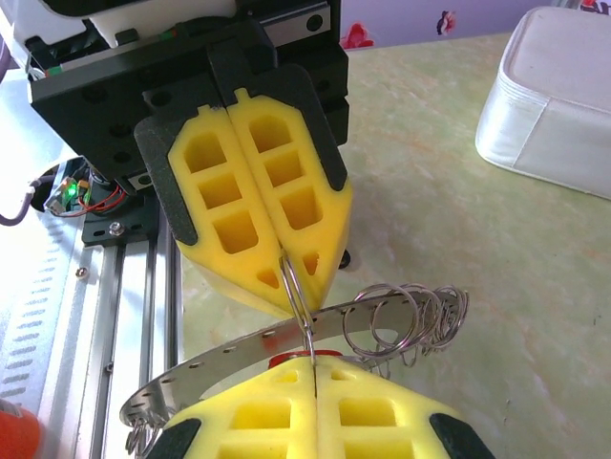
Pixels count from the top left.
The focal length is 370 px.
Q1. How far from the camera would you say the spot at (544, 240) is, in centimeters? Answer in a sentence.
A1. The spot at (544, 240) appears at a camera distance of 35.5 centimeters.

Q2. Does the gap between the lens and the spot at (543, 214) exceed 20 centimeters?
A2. yes

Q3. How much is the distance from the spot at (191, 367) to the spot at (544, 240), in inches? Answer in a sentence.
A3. Measured point to point, the spot at (191, 367) and the spot at (544, 240) are 14.0 inches apart.

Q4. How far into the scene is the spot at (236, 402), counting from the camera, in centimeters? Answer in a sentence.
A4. The spot at (236, 402) sits 7.0 centimeters from the camera.

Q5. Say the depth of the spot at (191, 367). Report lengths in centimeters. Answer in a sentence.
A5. The distance from the camera to the spot at (191, 367) is 12.2 centimeters.

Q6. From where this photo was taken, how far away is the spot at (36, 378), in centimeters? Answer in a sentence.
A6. From where the picture was taken, the spot at (36, 378) is about 27.8 centimeters away.

